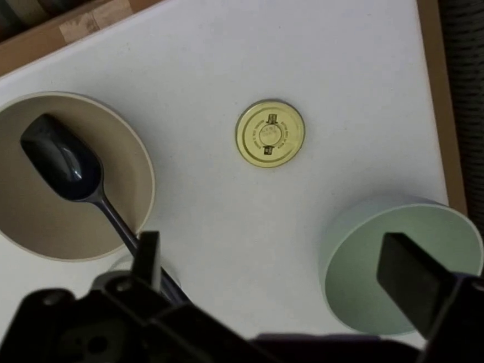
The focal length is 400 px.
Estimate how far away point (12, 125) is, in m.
0.355
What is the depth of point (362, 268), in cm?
43.1
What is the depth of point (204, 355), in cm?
8.2
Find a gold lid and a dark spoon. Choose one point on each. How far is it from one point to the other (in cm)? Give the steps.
Gold lid: pixel (271, 124), depth ≈ 38.5 cm
Dark spoon: pixel (67, 164), depth ≈ 35.9 cm
Offset across the image ≈ 18.9 cm
Depth offset = 38.5 − 35.9 = 2.6 cm
Straight-line distance = √(offset across the image² + depth offset²) = √(18.9² + 2.6²) = 19.1 cm
